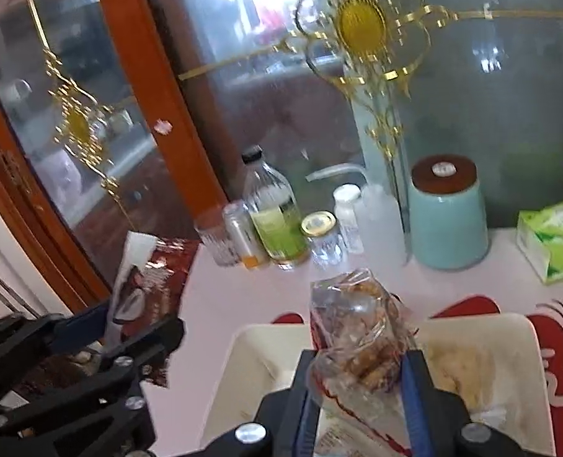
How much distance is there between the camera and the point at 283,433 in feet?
0.26

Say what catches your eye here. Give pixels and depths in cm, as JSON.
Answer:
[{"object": "tray", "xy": [248, 349], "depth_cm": 42.2}, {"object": "brown packet", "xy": [136, 282], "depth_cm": 19.6}]

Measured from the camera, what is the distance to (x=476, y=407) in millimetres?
306

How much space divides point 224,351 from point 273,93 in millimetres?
385

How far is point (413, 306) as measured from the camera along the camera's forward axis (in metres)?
0.47

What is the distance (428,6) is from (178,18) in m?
0.37

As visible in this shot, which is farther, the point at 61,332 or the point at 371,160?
the point at 371,160

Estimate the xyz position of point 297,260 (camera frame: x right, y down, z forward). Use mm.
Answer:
(25, 51, 606)

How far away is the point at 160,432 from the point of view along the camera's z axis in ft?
1.45

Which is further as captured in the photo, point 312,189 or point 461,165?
point 312,189

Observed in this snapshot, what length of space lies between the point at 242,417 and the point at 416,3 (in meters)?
0.54

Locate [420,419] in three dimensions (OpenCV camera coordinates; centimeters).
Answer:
(3.2, 4.7, 7.9)

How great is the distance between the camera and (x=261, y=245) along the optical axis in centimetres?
62.6

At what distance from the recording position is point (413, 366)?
100mm

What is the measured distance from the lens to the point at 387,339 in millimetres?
105

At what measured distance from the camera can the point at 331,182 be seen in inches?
24.12

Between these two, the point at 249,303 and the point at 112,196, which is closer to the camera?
the point at 249,303

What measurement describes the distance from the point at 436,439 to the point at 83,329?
174 mm
